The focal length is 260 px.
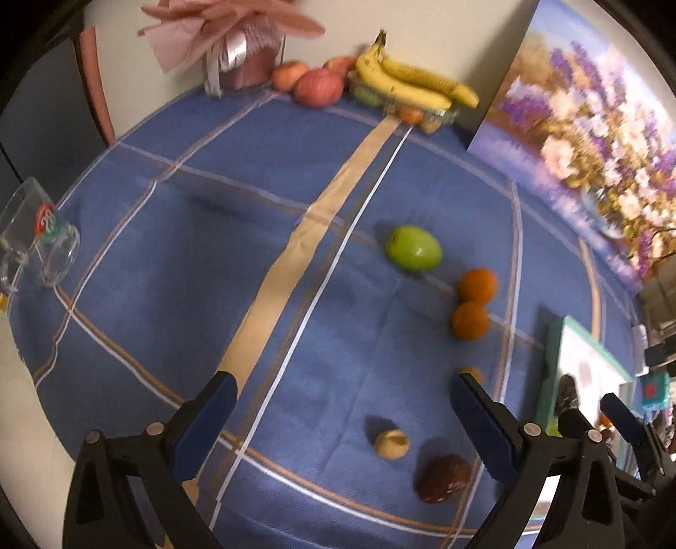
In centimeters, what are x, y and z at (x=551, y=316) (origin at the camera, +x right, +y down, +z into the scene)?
(26.6, 2.4, 24.8)

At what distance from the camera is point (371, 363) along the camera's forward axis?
0.194m

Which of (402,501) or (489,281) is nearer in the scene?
(402,501)

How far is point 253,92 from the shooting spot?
1.069 feet

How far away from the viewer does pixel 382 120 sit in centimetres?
33.6

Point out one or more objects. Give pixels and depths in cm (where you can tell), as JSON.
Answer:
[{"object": "green apple", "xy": [414, 254], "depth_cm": 20.9}, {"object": "glass mug", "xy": [38, 245]}, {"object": "small tan fruit", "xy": [392, 444], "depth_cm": 15.6}, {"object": "dark brown fruit", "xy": [444, 479], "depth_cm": 14.4}]

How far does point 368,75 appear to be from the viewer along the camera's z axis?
0.290 meters

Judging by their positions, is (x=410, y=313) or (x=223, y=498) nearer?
(x=223, y=498)

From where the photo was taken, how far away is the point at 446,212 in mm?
271

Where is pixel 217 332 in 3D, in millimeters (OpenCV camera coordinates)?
(-96, 28, 183)

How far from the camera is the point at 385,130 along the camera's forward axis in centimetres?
32.3

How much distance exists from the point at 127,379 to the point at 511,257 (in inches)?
16.47

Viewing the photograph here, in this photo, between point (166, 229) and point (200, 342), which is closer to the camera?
point (200, 342)

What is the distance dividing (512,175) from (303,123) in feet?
1.167

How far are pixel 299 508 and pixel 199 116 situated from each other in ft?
1.648

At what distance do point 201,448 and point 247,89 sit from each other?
0.494m

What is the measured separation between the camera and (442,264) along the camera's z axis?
0.242 m

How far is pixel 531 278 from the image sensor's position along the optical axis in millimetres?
262
